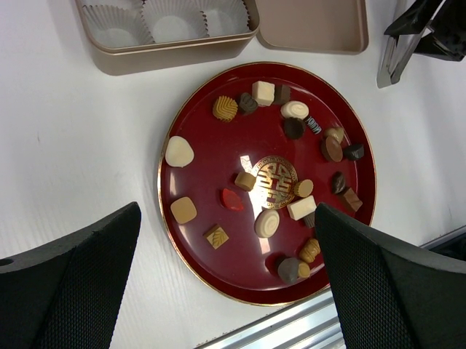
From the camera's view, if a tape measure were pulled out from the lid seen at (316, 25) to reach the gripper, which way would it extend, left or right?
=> Left.
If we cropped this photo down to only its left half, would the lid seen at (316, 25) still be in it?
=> No.
